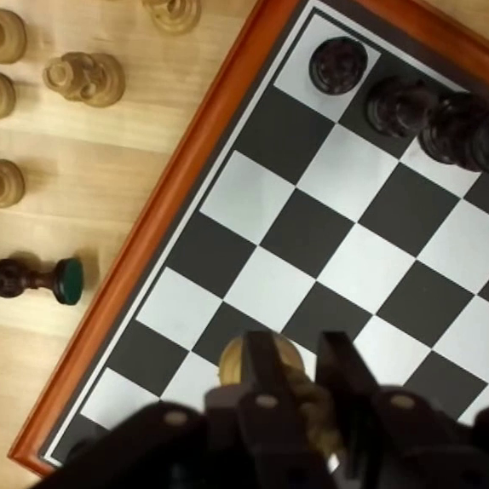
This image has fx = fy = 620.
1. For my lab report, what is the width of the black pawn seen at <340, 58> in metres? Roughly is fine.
~0.03 m
